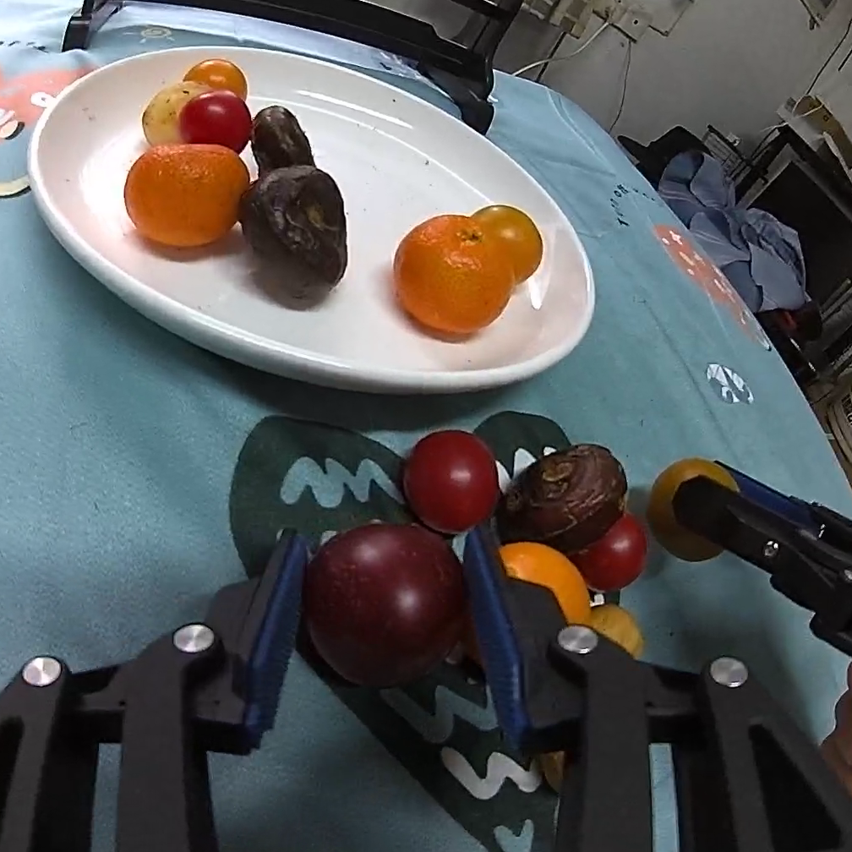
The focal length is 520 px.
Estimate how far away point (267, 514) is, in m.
0.14
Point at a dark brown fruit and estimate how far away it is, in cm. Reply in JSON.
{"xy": [565, 497], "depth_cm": 14.7}
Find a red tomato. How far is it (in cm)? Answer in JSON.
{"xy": [451, 481], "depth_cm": 14.5}
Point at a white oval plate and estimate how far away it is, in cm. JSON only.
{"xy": [467, 153], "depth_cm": 28.7}
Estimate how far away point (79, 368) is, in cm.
13.3
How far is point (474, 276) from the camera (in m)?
0.18
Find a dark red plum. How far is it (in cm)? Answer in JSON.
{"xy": [383, 604], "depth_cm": 10.2}
